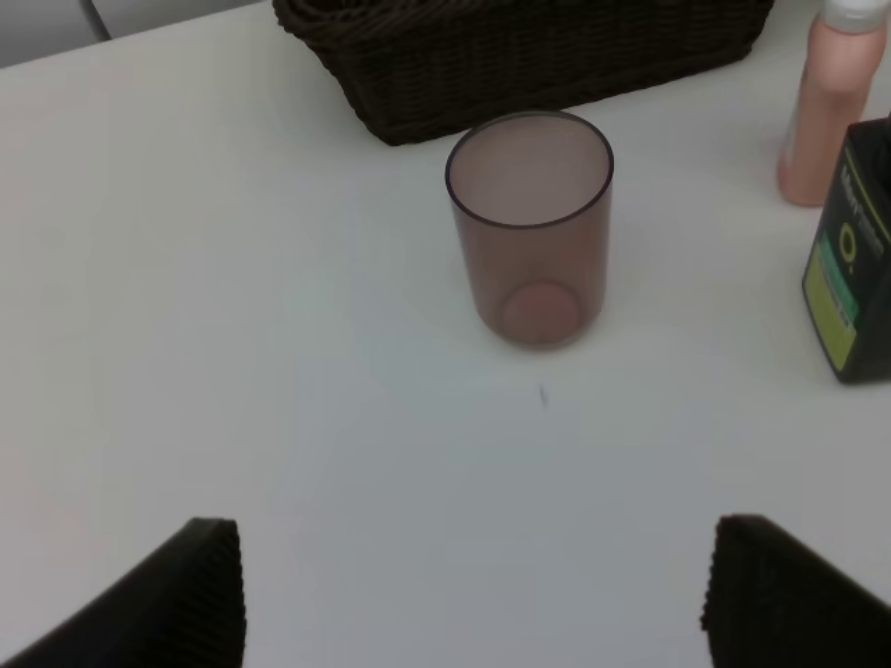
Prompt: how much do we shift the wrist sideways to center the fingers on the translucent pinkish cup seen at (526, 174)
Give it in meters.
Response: 0.031 m to the right

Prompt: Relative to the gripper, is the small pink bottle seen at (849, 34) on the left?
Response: No

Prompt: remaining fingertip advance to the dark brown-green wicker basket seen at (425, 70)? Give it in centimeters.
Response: Roughly 35.5 cm

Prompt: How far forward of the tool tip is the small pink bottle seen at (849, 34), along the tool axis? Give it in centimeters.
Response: Roughly 27.2 cm

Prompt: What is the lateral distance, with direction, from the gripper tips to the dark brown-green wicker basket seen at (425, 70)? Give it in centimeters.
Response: 1.6 cm to the left

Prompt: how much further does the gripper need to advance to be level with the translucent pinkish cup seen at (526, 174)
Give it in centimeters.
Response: Roughly 27.0 cm

